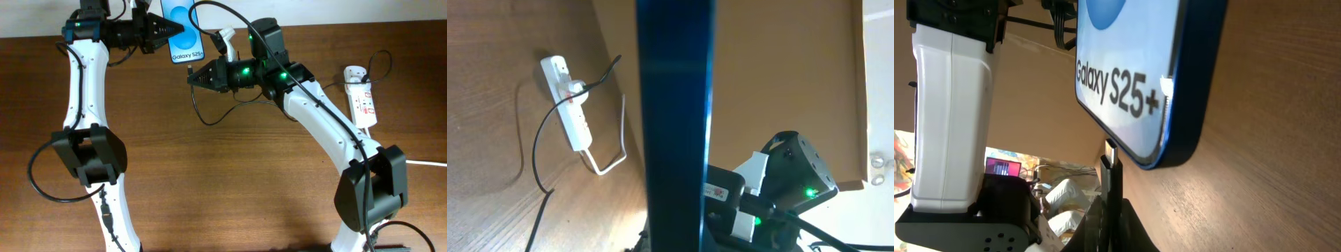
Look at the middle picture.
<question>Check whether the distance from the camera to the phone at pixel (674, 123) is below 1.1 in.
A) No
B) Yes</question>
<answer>A</answer>
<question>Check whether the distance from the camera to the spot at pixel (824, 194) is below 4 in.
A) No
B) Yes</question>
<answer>A</answer>
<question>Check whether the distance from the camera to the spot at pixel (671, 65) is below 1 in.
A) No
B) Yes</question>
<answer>A</answer>
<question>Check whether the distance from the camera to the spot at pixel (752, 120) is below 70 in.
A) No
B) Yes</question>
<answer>B</answer>
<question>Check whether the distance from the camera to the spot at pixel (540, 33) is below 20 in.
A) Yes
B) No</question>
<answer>B</answer>
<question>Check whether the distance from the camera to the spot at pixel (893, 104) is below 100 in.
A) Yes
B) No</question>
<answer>A</answer>
